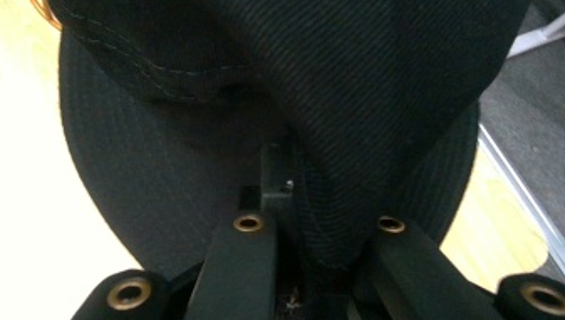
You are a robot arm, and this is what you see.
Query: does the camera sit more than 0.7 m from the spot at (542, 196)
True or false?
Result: True.
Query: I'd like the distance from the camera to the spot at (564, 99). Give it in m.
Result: 1.48 m.
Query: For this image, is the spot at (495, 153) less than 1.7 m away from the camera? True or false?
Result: True.
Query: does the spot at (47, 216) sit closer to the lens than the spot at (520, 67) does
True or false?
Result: True.
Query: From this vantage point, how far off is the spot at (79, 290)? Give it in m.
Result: 0.35 m.
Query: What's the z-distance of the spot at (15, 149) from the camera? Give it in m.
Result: 0.38 m.
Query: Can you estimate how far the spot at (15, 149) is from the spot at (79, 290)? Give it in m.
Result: 0.17 m.
